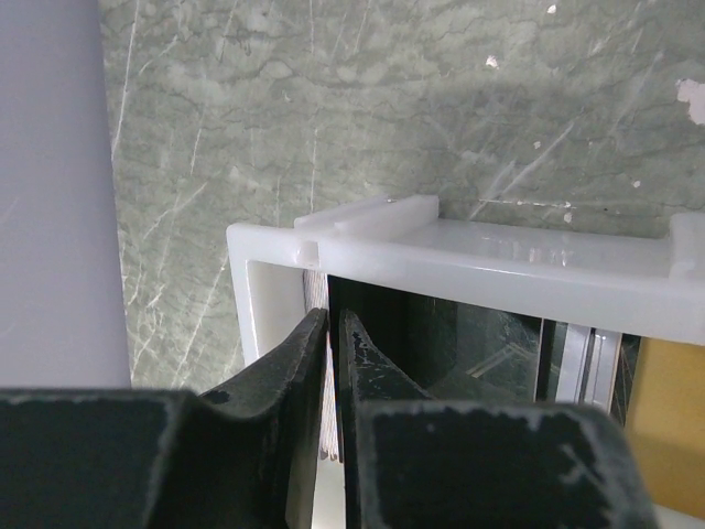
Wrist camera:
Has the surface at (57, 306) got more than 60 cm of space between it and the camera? No
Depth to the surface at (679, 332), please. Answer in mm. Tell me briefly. The surface at (679, 332) is at a depth of 94 mm.
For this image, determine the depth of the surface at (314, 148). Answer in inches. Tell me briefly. Measured from the camera, the surface at (314, 148) is 8.1 in away.
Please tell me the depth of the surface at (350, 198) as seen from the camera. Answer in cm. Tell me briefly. The surface at (350, 198) lies at roughly 20.3 cm from the camera.
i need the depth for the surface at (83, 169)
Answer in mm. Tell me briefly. The camera sees the surface at (83, 169) at a depth of 324 mm.
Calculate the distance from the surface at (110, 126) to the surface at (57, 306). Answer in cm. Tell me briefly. The Euclidean distance from the surface at (110, 126) to the surface at (57, 306) measures 15.5 cm.
